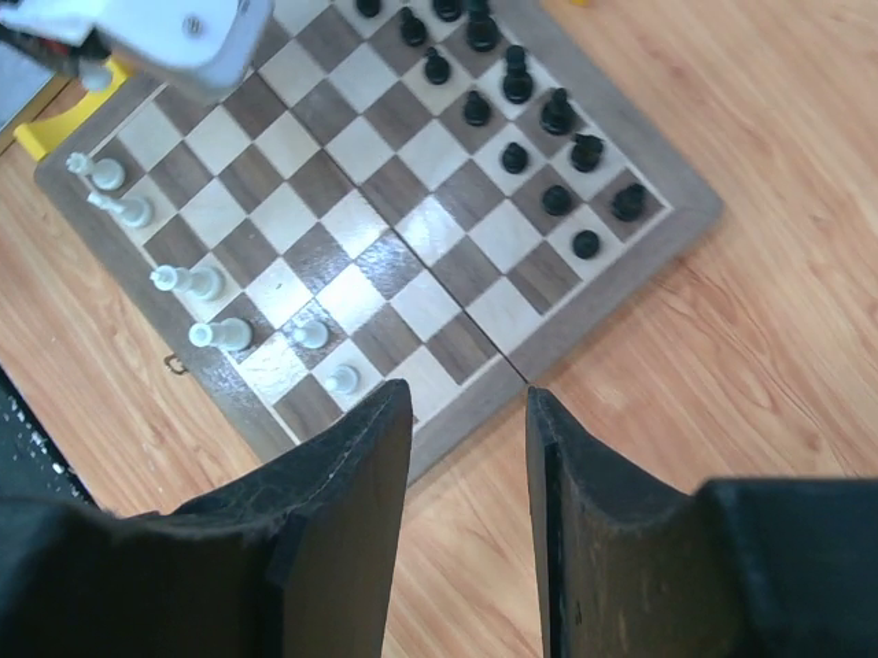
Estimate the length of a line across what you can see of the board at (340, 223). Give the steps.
Actual size: about 28.4 cm
Edges: (180, 357), (564, 36)
Size in pixels = sqrt((564 - 180)^2 + (357 - 36)^2) = 500 px
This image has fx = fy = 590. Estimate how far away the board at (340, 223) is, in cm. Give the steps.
Depth = focal length * actual size / size in pixels = 590 * 28.4 / 500 = 33.5 cm
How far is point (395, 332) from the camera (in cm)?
32.8
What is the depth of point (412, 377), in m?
0.326
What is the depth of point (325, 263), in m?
0.332
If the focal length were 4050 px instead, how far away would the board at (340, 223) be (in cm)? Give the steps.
Depth = focal length * actual size / size in pixels = 4050 * 28.4 / 500 = 230.0 cm
